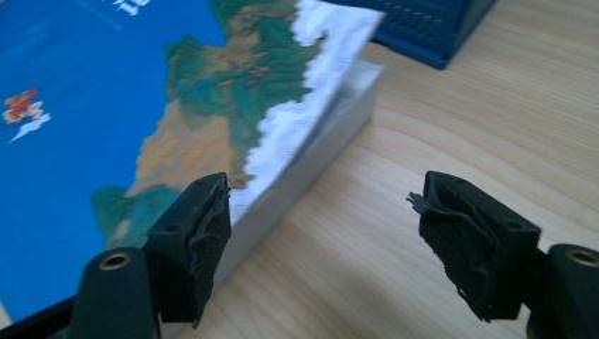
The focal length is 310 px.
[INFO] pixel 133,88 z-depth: 14.7 centimeters
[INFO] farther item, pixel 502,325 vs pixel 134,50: pixel 134,50
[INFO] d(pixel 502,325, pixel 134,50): 20.4 centimeters
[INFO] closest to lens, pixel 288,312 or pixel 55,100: pixel 288,312
